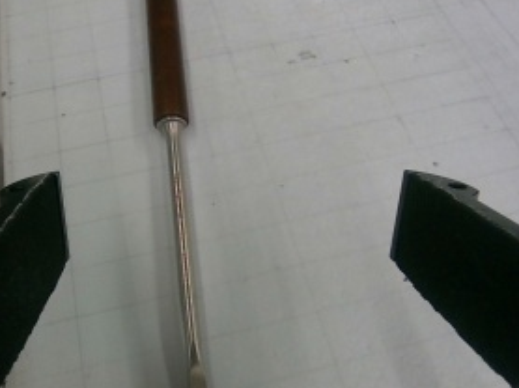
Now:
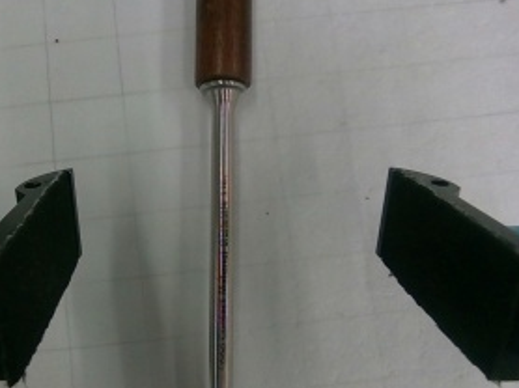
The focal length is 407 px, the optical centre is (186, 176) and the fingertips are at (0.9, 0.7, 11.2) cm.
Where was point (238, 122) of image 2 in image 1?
[184, 146]
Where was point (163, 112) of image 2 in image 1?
[135, 148]
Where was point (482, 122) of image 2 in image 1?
[351, 129]
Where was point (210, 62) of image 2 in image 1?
[160, 107]
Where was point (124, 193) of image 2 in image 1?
[110, 204]
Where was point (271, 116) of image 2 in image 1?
[208, 143]
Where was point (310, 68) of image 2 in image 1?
[230, 111]
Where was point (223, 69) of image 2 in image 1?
[169, 110]
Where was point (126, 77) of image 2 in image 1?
[109, 130]
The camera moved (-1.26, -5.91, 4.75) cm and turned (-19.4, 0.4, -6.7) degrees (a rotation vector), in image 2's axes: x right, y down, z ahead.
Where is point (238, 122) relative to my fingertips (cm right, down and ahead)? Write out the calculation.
Match in image 1: (184, 146)
Lens distortion: small
With the camera's turn undone = (184, 146) rotated by (19.4, -0.4, 6.7) degrees = (193, -2)
Parallax in y = -2 − 122 = -124 px
Pixels from centre = -2 − 176 = -178 px
Depth = (focal length × move down − pixels from centre × move ahead) ÷ parallax = (407 × (-5.91) − (-178) × 4.75) ÷ (-124) = (-2405.37 − (-845.5)) ÷ (-124) = -1559.87 ÷ (-124) = 12.6 cm
Right of the camera = (x − centre x) × depth ÷ focal length = (238 − 186) × 12.6 ÷ 407 = 1.6 cm
Down from the camera = (y − centre y) × depth ÷ focal length = (122 − 176) × 12.6 ÷ 407 = -1.7 cm
Offset = (right, down, depth) − fingertips = (1.6, -1.7, 12.6) − (0.9, 0.7, 11.2) = (0.7, -2.4, 1.4) cm
Would closing now pinch that exact spot? no
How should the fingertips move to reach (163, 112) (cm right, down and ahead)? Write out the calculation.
Match in image 1: (135, 148)
Lens distortion: small
With the camera's turn undone = (135, 148) rotated by (19.4, -0.4, 6.7) degrees = (140, -6)
Parallax in y = -6 − 112 = -118 px
Pixels from centre = -6 − 176 = -182 px
Depth = (focal length × move down − pixels from centre × move ahead) ÷ parallax = (407 × (-5.91) − (-182) × 4.75) ÷ (-118) = (-2405.37 − (-864.5)) ÷ (-118) = -1540.87 ÷ (-118) = 13.1 cm
Right of the camera = (x − centre x) × depth ÷ focal length = (163 − 186) × 13.1 ÷ 407 = -0.7 cm
Down from the camera = (y − centre y) × depth ÷ focal length = (112 − 176) × 13.1 ÷ 407 = -2.1 cm
Offset = (right, down, depth) − fingertips = (-0.7, -2.1, 13.1) − (0.9, 0.7, 11.2) = (-1.6, -2.8, 1.9) cm
Would closing now pinch that exact spot? no
